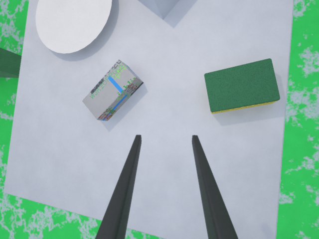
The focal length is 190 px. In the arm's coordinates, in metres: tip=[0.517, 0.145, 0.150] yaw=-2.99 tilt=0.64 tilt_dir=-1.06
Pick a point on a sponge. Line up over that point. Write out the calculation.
Sponge: at (242, 87)
Going straight down, the gripper lands at: (190, 135)
Offset right in the image ≈ 0.082 m
Offset up in the image ≈ 0.072 m
Image right, in the arm's axes = (cos(yaw), sin(yaw)) = (cos(-2.99), sin(-2.99)) = (-0.989, -0.151)
Image up, in the arm's axes = (-sin(yaw), cos(yaw)) = (0.151, -0.989)
Move = offset right × image right + offset up × image up = 0.082 × (-0.989, -0.151) + 0.072 × (0.151, -0.989) = (-0.070, -0.084) m
Target = tip + move = (0.517, 0.145) + (-0.070, -0.084) = (0.447, 0.061) m
Length of the move = √((-0.070)² + (-0.084)²) = 0.109 m
Already lined up (within 0.02 m)? 0.109 ≥ 0.02, so no
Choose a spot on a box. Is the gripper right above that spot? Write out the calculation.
Box: at (112, 91)
Going straight down, the gripper lands at: (190, 135)
Offset right in the image ≈ -0.134 m
Offset up in the image ≈ 0.079 m
Image right, in the arm's axes = (cos(yaw), sin(yaw)) = (cos(-2.99), sin(-2.99)) = (-0.989, -0.151)
Image up, in the arm's axes = (-sin(yaw), cos(yaw)) = (0.151, -0.989)
Move = offset right × image right + offset up × image up = -0.134 × (-0.989, -0.151) + 0.079 × (0.151, -0.989) = (0.144, -0.058) m
Target = tip + move = (0.517, 0.145) + (0.144, -0.058) = (0.661, 0.087) m
Length of the move = √(0.144² + (-0.058)²) = 0.155 m
Lined up (within 0.02 m)? 0.155 ≥ 0.02, so no
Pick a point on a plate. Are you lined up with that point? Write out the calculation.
Plate: at (71, 23)
Going straight down, the gripper lands at: (190, 135)
Offset right in the image ≈ -0.261 m
Offset up in the image ≈ 0.248 m
Image right, in the arm's axes = (cos(yaw), sin(yaw)) = (cos(-2.99), sin(-2.99)) = (-0.989, -0.151)
Image up, in the arm's axes = (-sin(yaw), cos(yaw)) = (0.151, -0.989)
Move = offset right × image right + offset up × image up = -0.261 × (-0.989, -0.151) + 0.248 × (0.151, -0.989) = (0.296, -0.206) m
Target = tip + move = (0.517, 0.145) + (0.296, -0.206) = (0.813, -0.061) m
Length of the move = √(0.296² + (-0.206)²) = 0.361 m
Lined up (within 0.02 m)? 0.361 ≥ 0.02, so no
